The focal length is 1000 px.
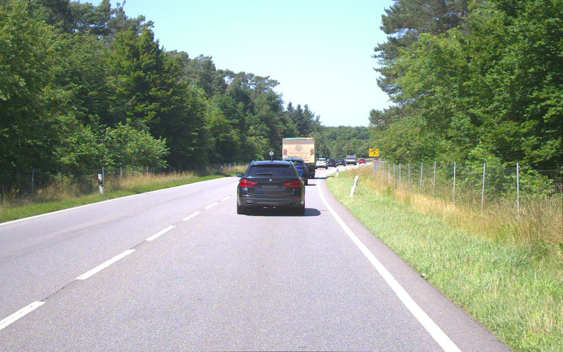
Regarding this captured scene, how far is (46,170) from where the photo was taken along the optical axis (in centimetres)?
4867

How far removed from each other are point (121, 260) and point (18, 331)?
19.8ft

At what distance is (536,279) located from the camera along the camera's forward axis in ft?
40.7

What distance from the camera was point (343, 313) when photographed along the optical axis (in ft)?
33.1

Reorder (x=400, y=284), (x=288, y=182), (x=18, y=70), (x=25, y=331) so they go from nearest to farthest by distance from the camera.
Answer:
(x=25, y=331)
(x=400, y=284)
(x=288, y=182)
(x=18, y=70)

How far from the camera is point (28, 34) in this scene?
41.4 m

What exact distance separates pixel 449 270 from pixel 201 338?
17.0 feet

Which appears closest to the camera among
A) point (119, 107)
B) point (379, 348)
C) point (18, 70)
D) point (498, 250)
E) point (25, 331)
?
point (379, 348)

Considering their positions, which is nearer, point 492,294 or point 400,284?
point 492,294

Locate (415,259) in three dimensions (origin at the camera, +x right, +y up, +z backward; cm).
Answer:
(203, -129, -1497)

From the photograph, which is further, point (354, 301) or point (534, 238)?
point (534, 238)

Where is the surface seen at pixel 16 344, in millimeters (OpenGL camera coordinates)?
(-2152, -1397, -8223)

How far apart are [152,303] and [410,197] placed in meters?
23.9

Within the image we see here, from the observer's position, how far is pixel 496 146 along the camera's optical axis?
40385 mm

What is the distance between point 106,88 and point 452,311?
7146 cm

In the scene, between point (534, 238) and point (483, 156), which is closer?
point (534, 238)

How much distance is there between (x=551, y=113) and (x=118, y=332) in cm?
3241

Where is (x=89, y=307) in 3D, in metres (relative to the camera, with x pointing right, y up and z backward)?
(-1.92, -1.36, -10.18)

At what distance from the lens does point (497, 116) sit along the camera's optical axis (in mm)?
37490

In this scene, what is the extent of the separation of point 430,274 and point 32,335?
6.15m

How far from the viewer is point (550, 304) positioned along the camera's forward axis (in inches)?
380

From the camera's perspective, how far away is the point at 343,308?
34.5 feet

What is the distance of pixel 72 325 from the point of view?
9.18 m
